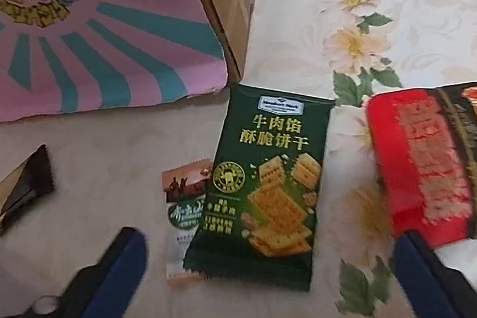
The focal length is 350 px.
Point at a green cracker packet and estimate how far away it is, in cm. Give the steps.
Position in the image: (259, 220)
Opposite edges: (210, 177), (318, 195)
Apparent size = √((318 - 210)² + (195 - 177)²) = 109 px
True size ≈ 4.7 cm
Distance = focal length · true size / apparent size = 350 · 4.7 / 109 = 15.1 cm
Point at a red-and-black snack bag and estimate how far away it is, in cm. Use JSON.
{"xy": [451, 174], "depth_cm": 12.5}
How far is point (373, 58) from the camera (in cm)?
18.2
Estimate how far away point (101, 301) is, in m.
0.076
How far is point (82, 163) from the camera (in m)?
0.189
